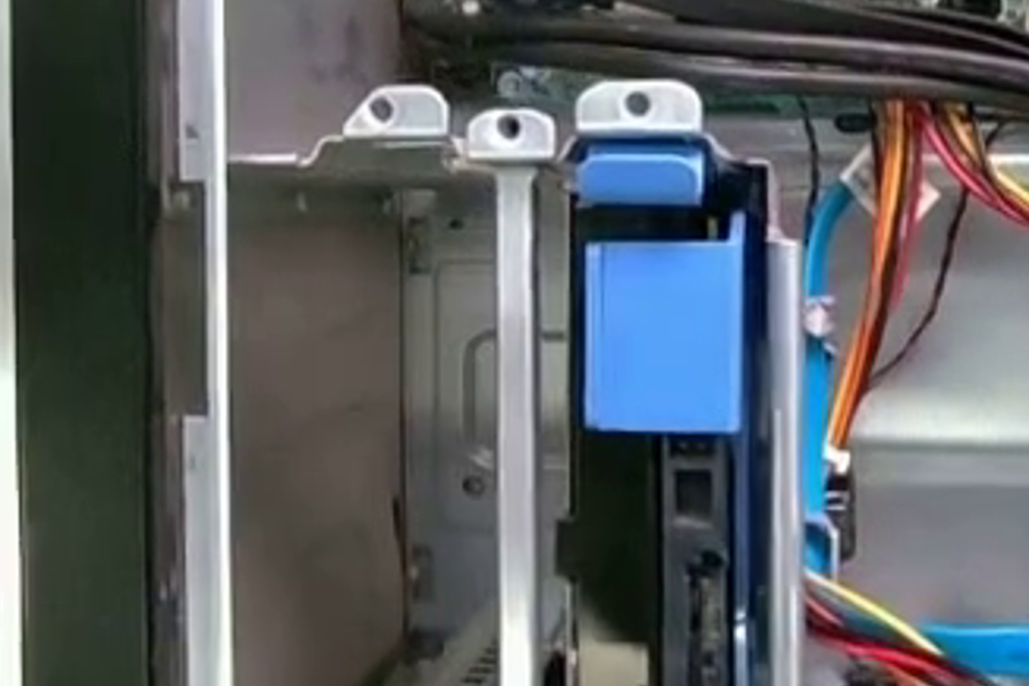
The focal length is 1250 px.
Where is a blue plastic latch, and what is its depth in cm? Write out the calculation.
Location: (662, 300)
Edge pixels: (663, 431), (667, 242)
Size in the image = sqrt((667 - 663)^2 + (431 - 242)^2) = 189 px
Real size ≈ 2.6 cm
Distance from the camera = focal length * real size / size in the image = 1250 * 2.6 / 189 = 17.2 cm
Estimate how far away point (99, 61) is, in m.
0.17
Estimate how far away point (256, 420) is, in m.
0.24
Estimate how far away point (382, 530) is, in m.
0.31
